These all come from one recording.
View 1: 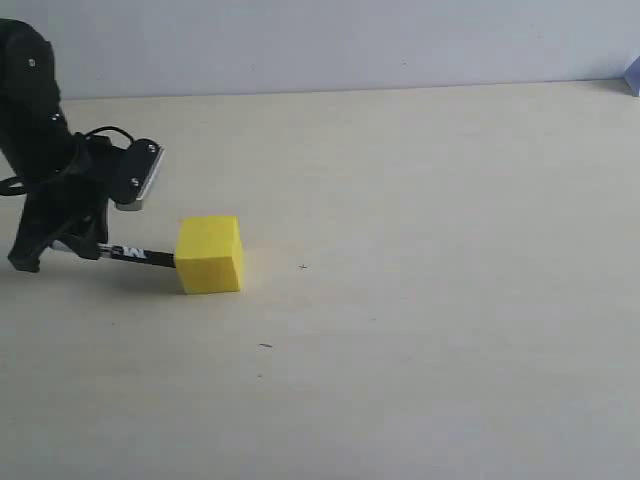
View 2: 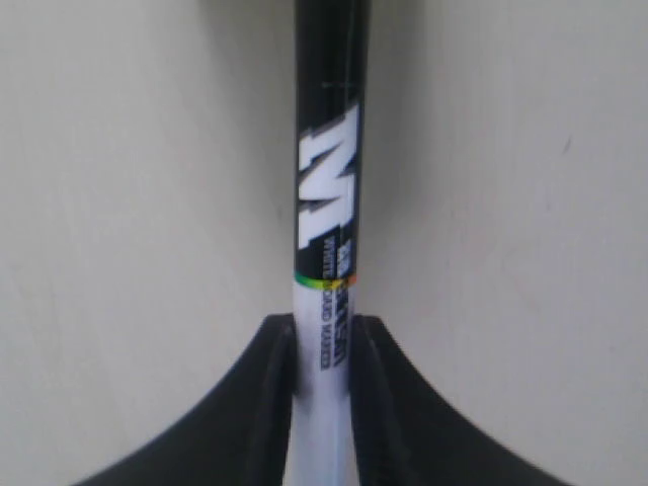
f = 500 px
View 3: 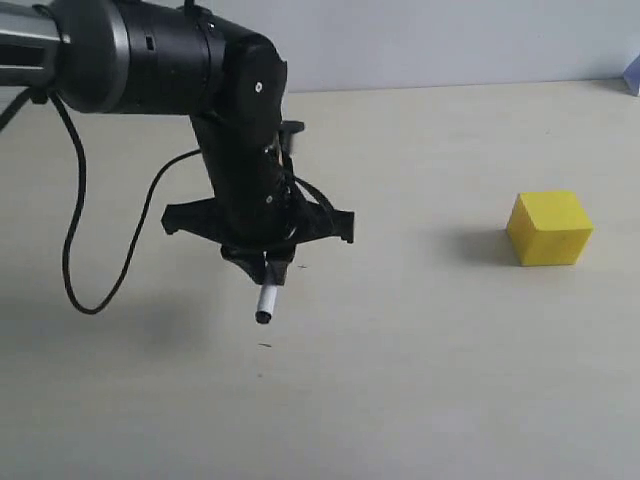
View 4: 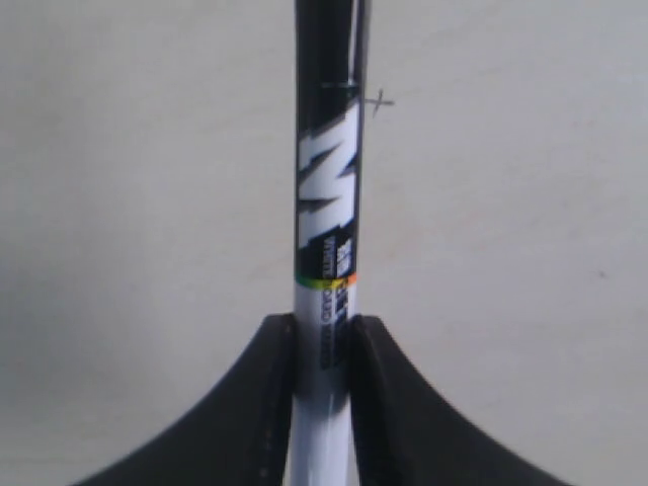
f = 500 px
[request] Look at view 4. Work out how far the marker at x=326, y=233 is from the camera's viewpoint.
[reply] Around 10.0 cm.
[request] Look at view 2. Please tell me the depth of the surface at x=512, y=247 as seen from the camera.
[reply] Its depth is about 15.2 cm.
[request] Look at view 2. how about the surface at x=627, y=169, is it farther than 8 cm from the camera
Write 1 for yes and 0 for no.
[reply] 1
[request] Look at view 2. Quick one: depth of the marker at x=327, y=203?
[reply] The camera is 9.5 cm from the marker at x=327, y=203.
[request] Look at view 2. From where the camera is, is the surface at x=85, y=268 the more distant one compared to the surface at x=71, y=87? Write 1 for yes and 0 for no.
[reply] 1
